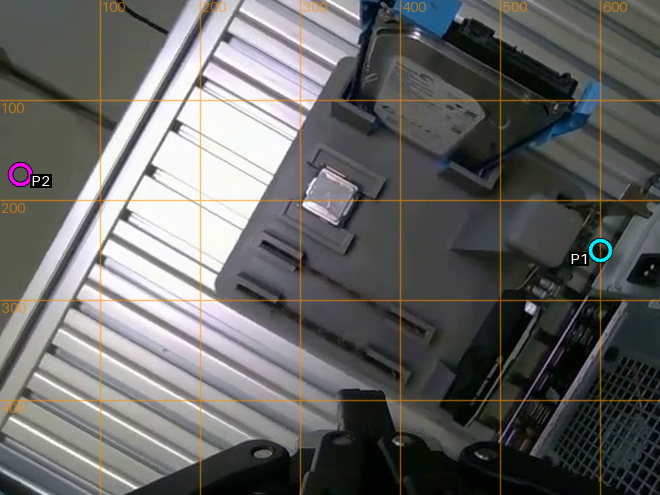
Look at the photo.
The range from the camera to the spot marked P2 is 113 cm.
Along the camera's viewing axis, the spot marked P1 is 38 cm out.
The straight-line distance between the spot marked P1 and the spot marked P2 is 121 cm.
